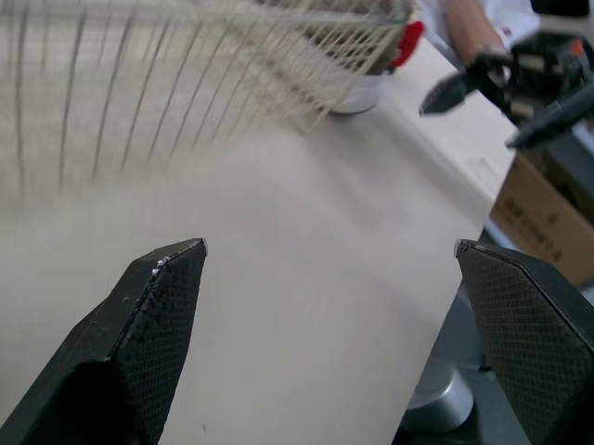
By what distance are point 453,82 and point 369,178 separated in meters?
0.12

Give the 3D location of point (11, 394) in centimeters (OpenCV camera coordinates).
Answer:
(-10.1, 6.1, 12.6)

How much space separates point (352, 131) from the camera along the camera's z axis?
35.3 cm

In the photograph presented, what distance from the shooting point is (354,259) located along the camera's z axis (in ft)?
0.84

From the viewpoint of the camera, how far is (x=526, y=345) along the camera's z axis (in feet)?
0.23

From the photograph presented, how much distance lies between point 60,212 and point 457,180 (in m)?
0.38

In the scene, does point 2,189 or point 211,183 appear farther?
point 211,183

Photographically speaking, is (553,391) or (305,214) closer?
(553,391)

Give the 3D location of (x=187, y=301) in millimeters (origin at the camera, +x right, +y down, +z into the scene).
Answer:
(-25, 18, 83)

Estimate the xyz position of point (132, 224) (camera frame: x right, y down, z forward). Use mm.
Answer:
(-85, 2, 186)

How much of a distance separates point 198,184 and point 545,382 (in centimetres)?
19.6

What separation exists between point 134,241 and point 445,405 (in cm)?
34.5

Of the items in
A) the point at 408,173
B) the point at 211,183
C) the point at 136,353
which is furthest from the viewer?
the point at 408,173

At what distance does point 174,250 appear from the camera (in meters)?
0.08

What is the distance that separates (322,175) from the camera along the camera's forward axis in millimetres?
290

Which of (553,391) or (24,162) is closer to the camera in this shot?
(553,391)

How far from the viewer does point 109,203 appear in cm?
18.7

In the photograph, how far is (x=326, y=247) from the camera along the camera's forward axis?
248 millimetres

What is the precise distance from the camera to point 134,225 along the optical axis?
0.19 metres

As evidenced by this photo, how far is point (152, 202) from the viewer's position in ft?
0.65

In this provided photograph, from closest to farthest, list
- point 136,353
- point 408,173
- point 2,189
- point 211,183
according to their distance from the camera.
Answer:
1. point 136,353
2. point 2,189
3. point 211,183
4. point 408,173

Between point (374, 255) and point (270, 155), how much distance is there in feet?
0.35

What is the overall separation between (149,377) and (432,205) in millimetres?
332
